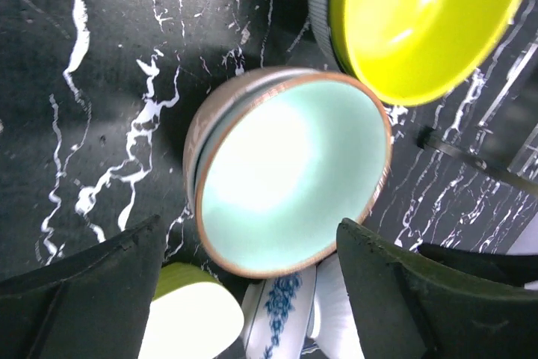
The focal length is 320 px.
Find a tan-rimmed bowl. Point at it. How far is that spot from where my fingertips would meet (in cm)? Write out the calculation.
Where the fingertips would meet: pixel (249, 221), depth ≈ 14.9 cm
Tan-rimmed bowl: pixel (294, 157), depth ≈ 20.8 cm
Ahead = object depth − fingertip depth = 20.8 − 14.9 = 5.9 cm
Right of the fingertips ≈ 2.8 cm
Down from the fingertips ≈ -3.4 cm
Straight-line distance = √(ahead² + right² + down²) = √(5.9² + 2.8² + (-3.4)²) = 7.4 cm
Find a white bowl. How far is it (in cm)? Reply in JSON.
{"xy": [332, 329], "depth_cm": 29.1}
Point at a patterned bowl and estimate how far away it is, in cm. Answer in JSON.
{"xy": [279, 298], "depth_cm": 27.0}
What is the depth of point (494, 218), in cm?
52.5
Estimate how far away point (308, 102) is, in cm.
17.8
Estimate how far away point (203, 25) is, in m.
0.188
